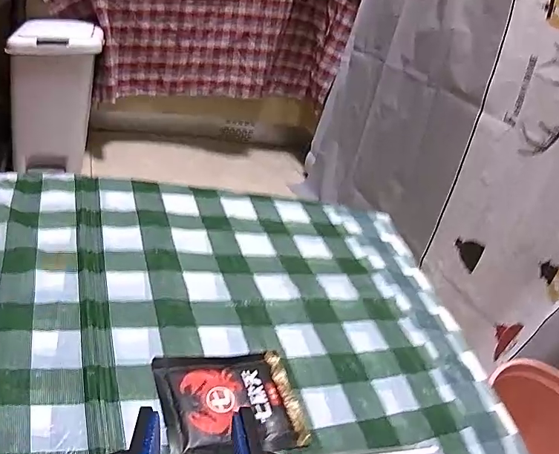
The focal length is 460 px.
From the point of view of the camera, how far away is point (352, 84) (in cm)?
112.9

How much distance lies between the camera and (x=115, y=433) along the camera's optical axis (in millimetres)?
221

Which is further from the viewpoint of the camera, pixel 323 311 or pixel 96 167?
pixel 96 167

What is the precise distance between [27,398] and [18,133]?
2.663 feet

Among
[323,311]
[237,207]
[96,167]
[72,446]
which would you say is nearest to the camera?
[72,446]

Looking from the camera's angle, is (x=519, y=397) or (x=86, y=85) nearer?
(x=519, y=397)

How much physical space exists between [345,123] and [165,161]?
0.478 m

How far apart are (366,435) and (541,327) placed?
44.2 centimetres

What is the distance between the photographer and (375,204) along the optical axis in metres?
1.015

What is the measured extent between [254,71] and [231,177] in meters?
0.294

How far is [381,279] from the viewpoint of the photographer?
1.421 ft

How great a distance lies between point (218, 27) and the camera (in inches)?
42.58

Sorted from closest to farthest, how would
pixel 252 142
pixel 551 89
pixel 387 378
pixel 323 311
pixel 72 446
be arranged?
pixel 72 446
pixel 387 378
pixel 323 311
pixel 551 89
pixel 252 142

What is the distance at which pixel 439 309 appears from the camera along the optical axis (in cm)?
43.1

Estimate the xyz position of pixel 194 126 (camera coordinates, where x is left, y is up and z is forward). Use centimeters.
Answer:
(23.8, 29.7, 129.5)

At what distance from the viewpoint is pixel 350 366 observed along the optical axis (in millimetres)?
327

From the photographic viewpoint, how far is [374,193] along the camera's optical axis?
102.0cm

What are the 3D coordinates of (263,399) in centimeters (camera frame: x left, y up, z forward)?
(0.8, -10.7, 27.1)

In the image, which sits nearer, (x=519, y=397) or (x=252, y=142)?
(x=519, y=397)

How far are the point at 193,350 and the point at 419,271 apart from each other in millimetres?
286

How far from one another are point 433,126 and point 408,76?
0.472 feet

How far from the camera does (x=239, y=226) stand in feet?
1.425

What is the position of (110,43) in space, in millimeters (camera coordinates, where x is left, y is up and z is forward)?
(369, 444, 959)
